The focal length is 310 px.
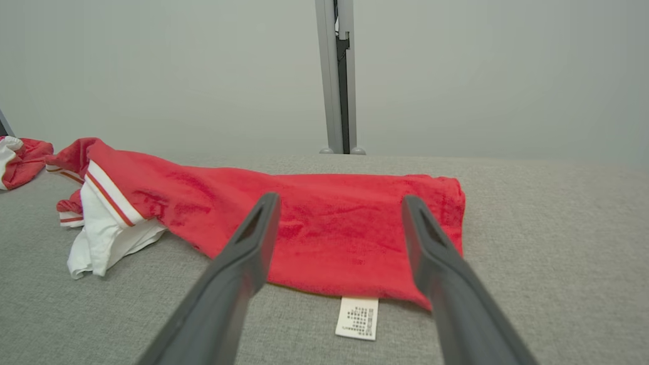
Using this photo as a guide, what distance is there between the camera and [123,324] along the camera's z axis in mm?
216

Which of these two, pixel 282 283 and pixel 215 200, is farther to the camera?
pixel 215 200

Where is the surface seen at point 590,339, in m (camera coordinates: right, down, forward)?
(0.163, 0.097, 0.171)

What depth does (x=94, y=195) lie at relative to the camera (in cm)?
27.5

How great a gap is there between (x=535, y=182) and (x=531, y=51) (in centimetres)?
38.2

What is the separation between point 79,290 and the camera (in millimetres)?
246

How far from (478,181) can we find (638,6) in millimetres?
516

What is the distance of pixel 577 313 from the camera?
186 millimetres

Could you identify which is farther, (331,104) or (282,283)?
(331,104)

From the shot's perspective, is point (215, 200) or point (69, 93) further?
point (69, 93)

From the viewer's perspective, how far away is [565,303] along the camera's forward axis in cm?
19.3

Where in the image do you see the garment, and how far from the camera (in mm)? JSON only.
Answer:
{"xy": [333, 228], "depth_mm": 254}

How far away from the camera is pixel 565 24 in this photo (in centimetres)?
53.0

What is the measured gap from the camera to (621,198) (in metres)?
0.292

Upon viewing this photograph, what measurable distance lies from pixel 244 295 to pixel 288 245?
0.182 meters

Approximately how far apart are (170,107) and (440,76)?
65.5cm

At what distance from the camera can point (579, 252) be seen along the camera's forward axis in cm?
23.1

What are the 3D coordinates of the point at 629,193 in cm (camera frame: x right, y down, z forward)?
(32.9, 1.1, 30.0)
